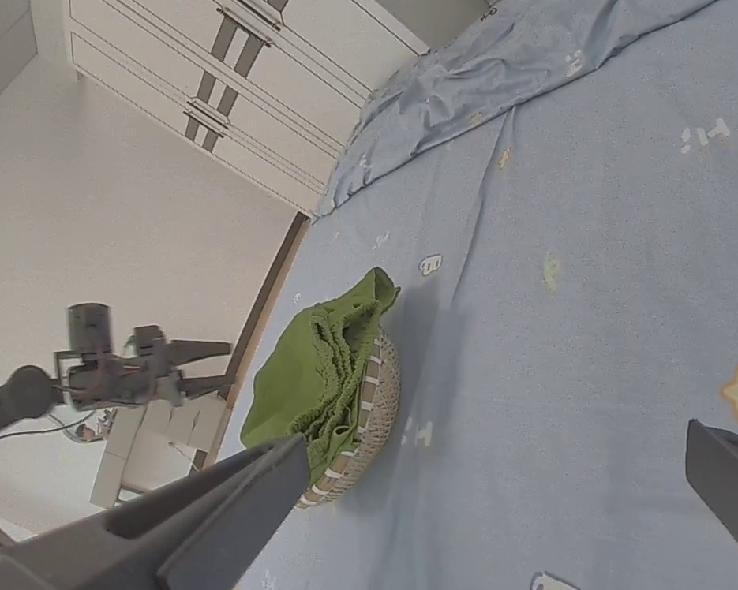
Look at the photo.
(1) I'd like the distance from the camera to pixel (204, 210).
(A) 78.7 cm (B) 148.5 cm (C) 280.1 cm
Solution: (C) 280.1 cm
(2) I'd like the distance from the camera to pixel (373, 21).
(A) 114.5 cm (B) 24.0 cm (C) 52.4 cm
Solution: (A) 114.5 cm
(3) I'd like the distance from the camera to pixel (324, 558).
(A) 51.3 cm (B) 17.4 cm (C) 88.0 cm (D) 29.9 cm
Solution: (A) 51.3 cm
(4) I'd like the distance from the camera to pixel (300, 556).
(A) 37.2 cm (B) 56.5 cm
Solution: (B) 56.5 cm
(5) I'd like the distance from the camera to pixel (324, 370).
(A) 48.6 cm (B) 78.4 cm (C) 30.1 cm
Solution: (A) 48.6 cm
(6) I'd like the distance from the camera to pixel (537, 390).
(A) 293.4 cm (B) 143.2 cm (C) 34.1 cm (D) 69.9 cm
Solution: (C) 34.1 cm
